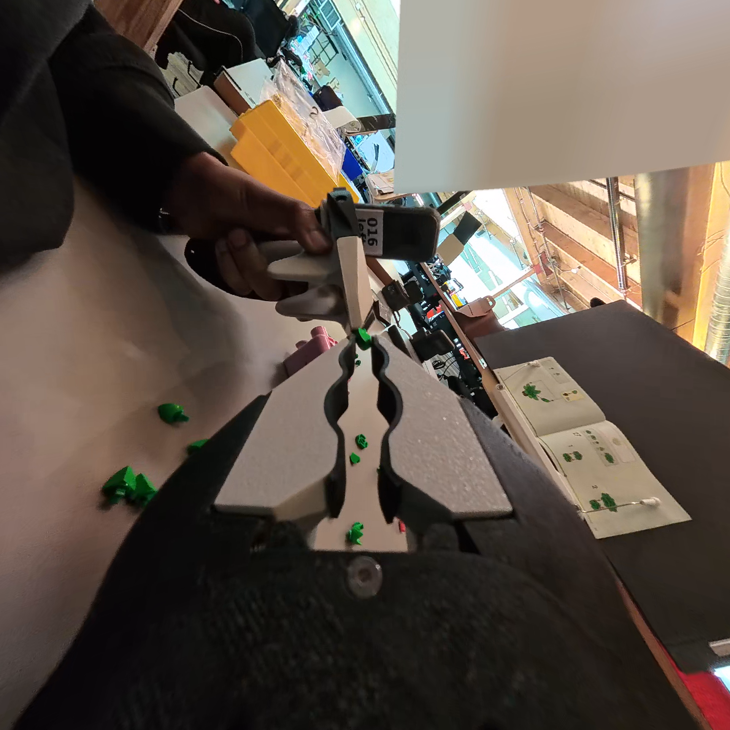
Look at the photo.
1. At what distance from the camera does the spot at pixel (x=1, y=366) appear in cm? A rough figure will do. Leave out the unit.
13
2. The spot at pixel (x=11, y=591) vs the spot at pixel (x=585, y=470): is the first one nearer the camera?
Yep.
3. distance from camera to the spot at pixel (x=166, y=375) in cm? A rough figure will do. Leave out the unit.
19
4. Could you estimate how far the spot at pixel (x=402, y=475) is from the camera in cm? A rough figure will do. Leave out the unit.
7
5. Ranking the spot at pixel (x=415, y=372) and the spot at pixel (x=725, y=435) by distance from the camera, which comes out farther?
spot at pixel (x=725, y=435)
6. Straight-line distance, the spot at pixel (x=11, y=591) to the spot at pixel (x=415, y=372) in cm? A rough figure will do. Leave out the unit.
15
